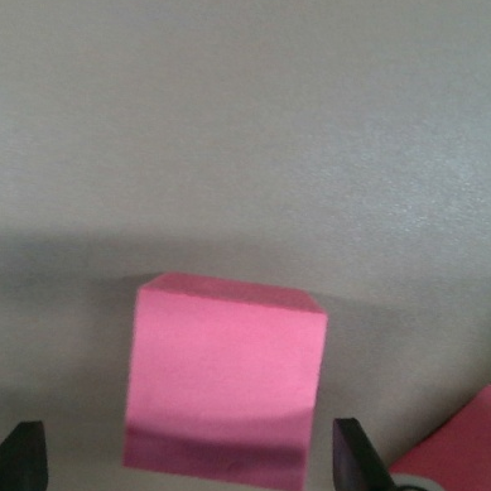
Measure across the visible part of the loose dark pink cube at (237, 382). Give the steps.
Physical size ~ 5.9 cm
Edge pixels: (130, 367), (316, 394)
Apparent size = sqrt((316 - 130)**2 + (394 - 367)**2) = 188 px
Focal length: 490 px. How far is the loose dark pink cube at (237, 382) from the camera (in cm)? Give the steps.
Depth = focal length * physical size / apparent size = 490 * 5.9 / 188 = 15.4 cm
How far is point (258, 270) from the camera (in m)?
0.209
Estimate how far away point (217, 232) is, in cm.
20.9
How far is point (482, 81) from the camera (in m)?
0.199
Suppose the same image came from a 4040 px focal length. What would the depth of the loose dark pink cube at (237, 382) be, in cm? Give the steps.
Depth = focal length * physical size / apparent size = 4040 * 5.9 / 188 = 126.8 cm
